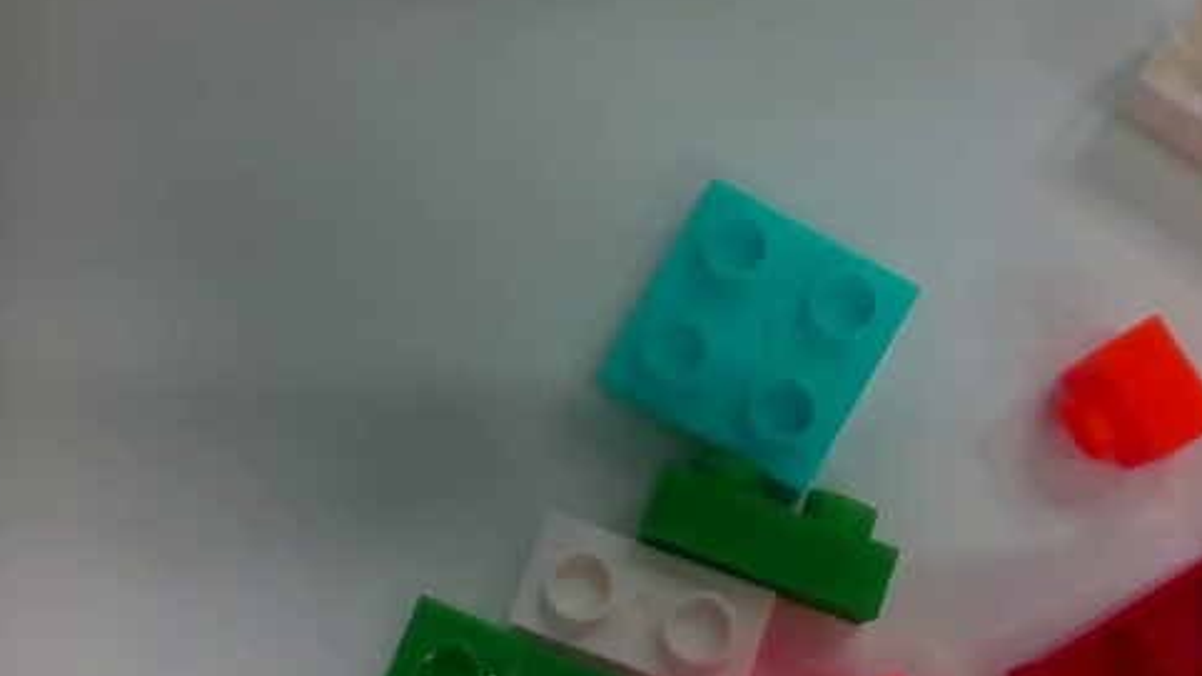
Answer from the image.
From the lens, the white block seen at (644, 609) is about 0.19 metres away.
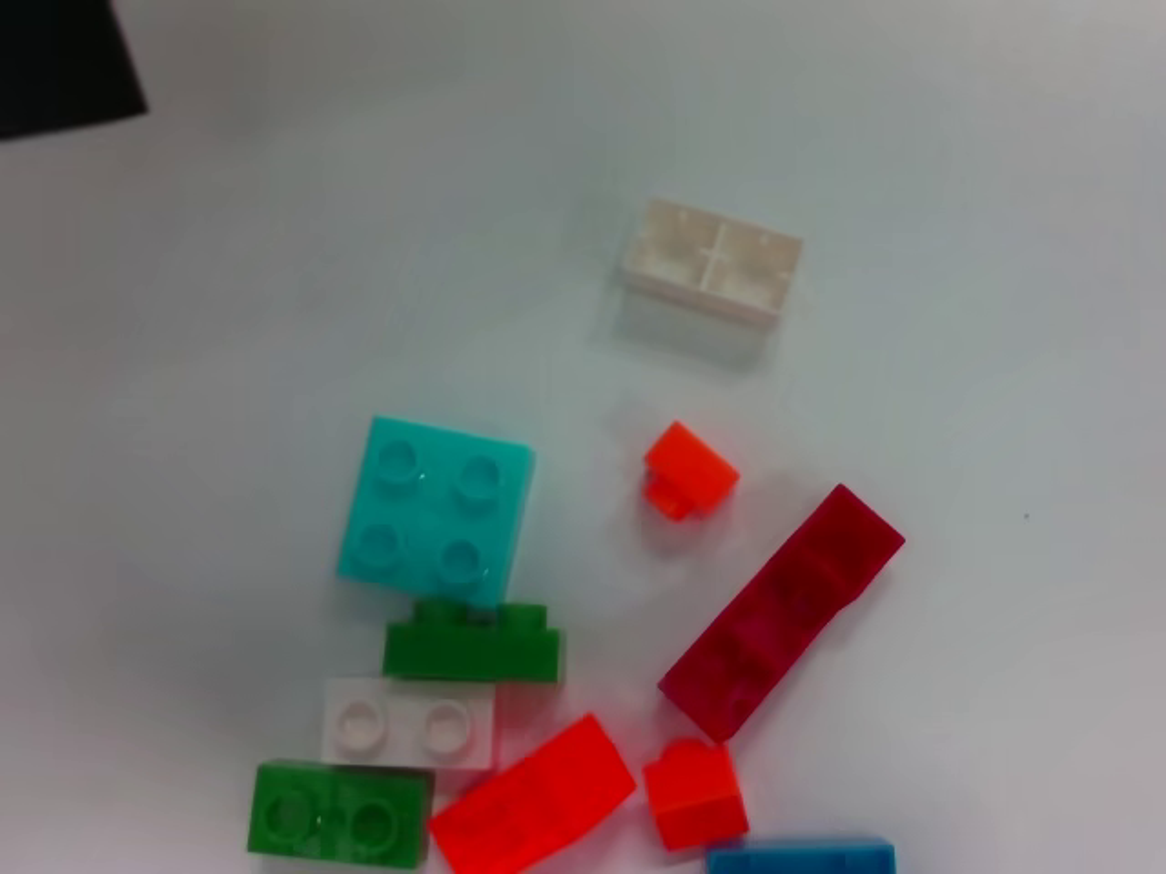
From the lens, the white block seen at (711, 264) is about 0.20 metres away.
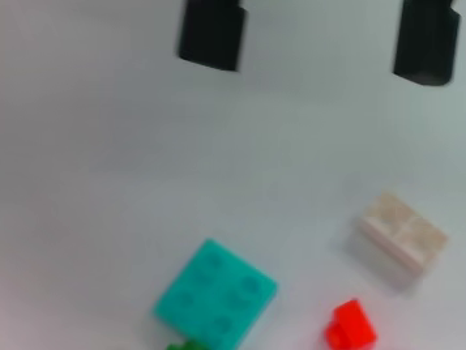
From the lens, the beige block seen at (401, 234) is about 0.29 metres away.
